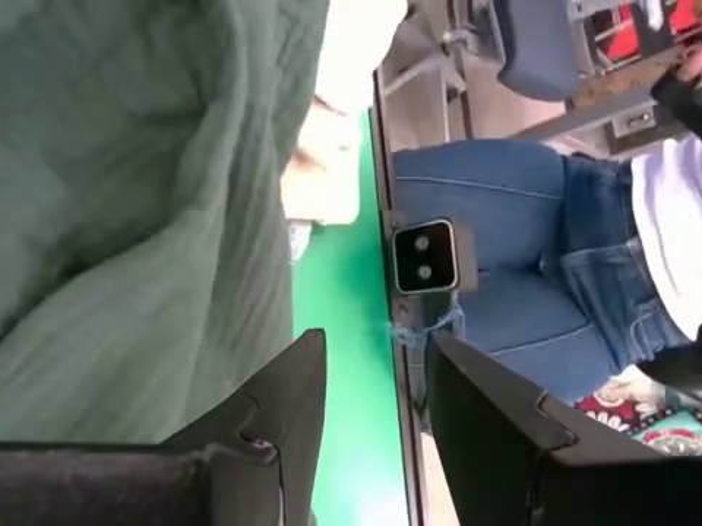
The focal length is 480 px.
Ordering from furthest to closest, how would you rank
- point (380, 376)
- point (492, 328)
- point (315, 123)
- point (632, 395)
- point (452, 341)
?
point (632, 395) → point (492, 328) → point (380, 376) → point (315, 123) → point (452, 341)

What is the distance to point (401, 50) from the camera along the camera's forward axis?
177.0 centimetres

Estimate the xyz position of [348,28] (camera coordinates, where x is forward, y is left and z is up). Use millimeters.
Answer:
(182, 1, 90)

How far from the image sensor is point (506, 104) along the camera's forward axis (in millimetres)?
2098

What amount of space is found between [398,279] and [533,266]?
0.49 metres

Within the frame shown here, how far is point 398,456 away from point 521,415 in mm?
255

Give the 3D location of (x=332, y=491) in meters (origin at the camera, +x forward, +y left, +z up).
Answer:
(0.257, 0.010, -0.125)

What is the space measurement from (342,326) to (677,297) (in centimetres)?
61.4

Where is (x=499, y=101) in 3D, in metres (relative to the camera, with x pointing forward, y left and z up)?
(2.119, -0.644, 0.707)

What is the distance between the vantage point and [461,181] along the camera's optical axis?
0.64 metres

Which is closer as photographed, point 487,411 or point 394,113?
point 487,411

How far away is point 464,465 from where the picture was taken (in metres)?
0.08

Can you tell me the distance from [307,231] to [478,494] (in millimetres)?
176

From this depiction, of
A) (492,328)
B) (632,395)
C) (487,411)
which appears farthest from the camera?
(632,395)

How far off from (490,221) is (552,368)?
216mm

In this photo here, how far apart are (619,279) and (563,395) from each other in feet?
0.59

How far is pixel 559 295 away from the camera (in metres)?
0.69

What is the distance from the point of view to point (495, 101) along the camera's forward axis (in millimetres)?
2127

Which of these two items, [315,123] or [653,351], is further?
[653,351]

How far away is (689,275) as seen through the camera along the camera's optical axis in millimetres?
682

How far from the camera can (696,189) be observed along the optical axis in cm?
67.8

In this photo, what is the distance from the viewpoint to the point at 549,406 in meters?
0.07

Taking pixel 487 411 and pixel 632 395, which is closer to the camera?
pixel 487 411
